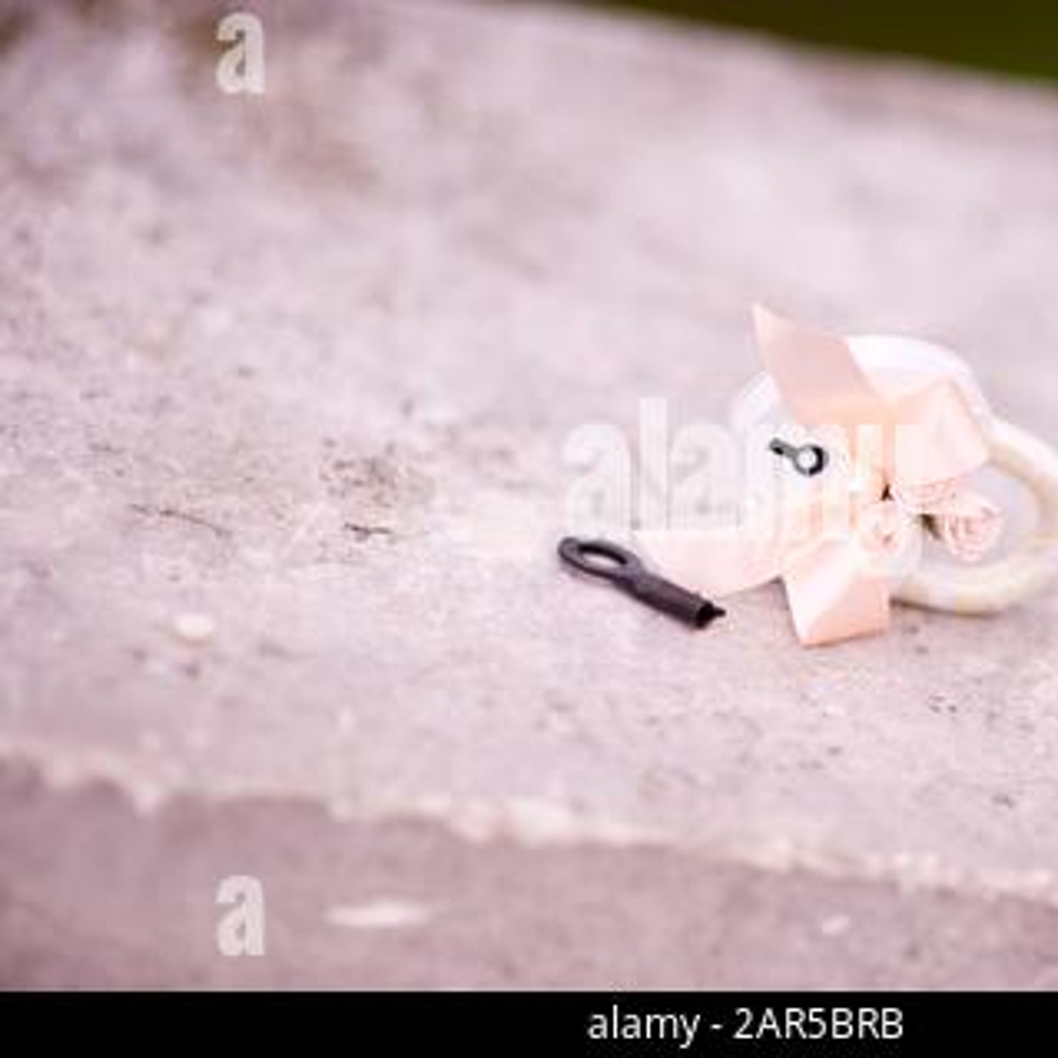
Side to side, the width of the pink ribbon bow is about 6.0 cm.
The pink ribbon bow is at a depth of 40.0 cm.
